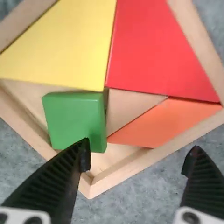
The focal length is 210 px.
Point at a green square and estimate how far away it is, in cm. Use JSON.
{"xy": [76, 119], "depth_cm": 12.8}
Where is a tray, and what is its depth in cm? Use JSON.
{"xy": [163, 147], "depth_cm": 14.1}
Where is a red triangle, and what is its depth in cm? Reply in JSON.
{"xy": [154, 46], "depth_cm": 11.7}
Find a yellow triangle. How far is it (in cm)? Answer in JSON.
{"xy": [61, 46], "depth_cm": 11.7}
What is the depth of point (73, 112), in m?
0.126
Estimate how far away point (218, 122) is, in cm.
13.3
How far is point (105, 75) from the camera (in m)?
0.122
